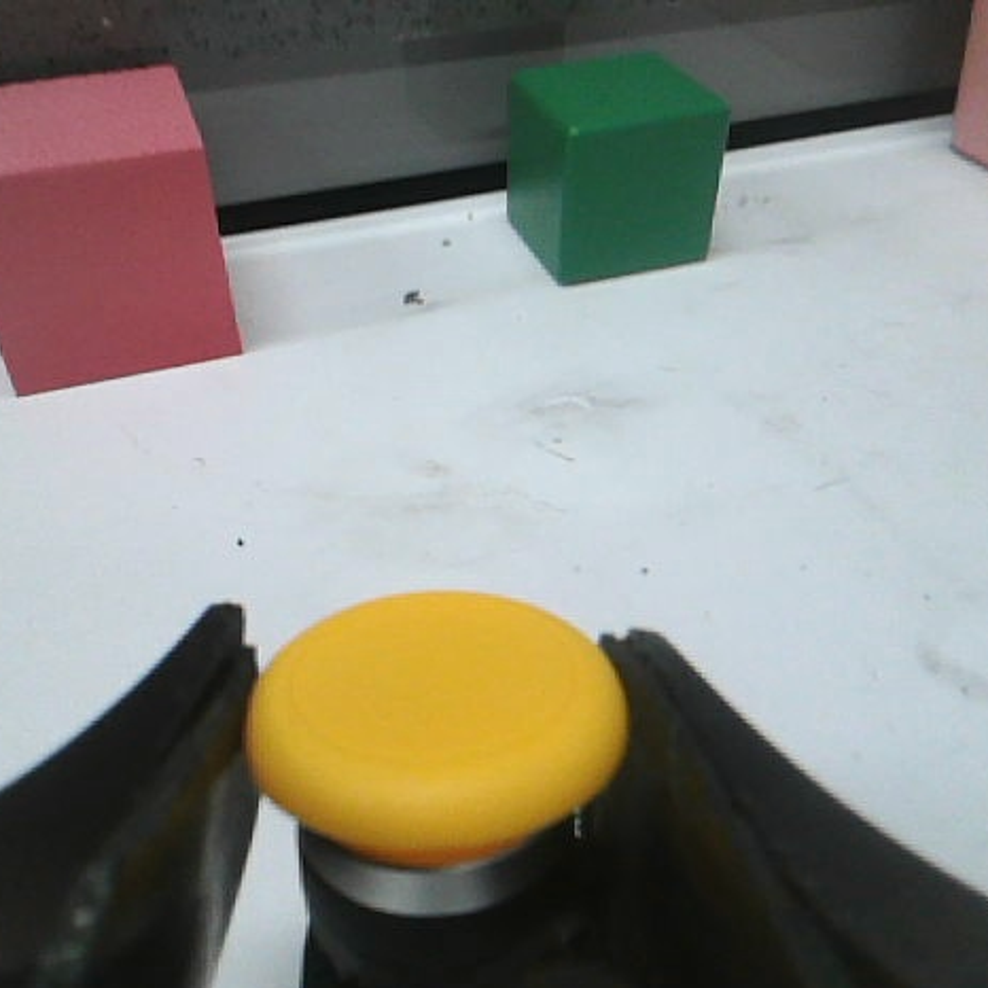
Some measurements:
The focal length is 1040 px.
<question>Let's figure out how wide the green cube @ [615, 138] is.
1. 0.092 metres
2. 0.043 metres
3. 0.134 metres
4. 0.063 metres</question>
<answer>4</answer>
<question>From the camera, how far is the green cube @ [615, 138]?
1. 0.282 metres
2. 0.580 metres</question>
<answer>1</answer>
